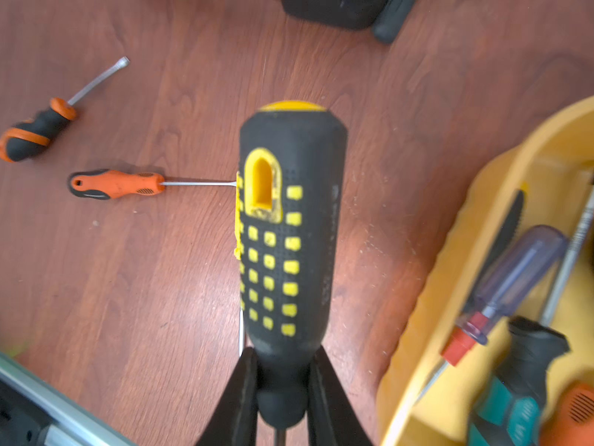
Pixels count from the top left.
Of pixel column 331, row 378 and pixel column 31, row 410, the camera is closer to pixel column 331, row 378.
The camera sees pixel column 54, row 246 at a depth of 9.4 inches.
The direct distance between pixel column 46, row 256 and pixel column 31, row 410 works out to 5.8 inches.
